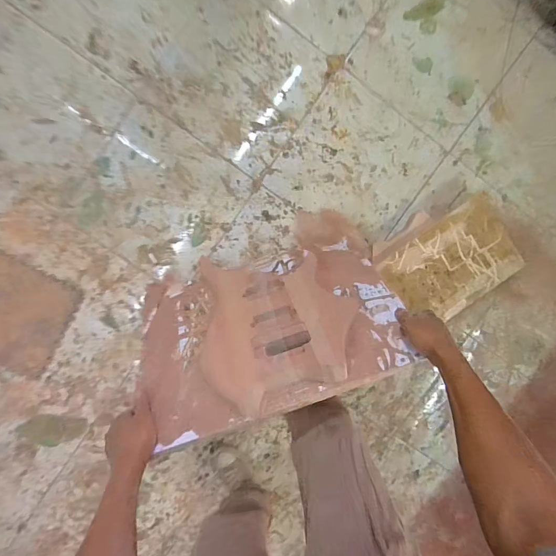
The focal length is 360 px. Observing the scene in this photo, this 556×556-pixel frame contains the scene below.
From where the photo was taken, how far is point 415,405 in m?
1.13

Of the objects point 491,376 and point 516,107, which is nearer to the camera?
point 516,107

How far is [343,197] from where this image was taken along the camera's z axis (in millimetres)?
1040

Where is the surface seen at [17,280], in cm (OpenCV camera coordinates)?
(-73.1, 0.6, 104.3)

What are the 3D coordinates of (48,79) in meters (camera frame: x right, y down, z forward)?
(-0.602, -0.524, 0.962)

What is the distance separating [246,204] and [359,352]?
0.59 m

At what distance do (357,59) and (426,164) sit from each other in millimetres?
356

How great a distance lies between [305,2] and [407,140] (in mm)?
464

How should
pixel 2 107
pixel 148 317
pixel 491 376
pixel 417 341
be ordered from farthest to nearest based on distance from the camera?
pixel 491 376, pixel 2 107, pixel 148 317, pixel 417 341

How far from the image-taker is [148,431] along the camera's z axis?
557mm

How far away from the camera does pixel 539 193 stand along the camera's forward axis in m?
1.04

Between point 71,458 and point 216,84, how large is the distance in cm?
117.5

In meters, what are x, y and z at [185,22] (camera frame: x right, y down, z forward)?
(-0.247, -0.691, 0.969)

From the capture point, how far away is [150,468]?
3.695 feet

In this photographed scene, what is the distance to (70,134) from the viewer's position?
988mm

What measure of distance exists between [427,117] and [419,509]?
1220 mm

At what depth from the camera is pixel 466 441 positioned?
42.4 cm

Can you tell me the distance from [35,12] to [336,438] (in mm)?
1241

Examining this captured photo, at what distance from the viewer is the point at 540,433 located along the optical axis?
1.15m

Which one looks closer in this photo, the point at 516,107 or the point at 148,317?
the point at 148,317

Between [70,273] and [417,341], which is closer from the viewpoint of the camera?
[417,341]

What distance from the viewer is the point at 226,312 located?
26.87 inches

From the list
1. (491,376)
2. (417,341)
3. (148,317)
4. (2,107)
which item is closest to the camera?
(417,341)
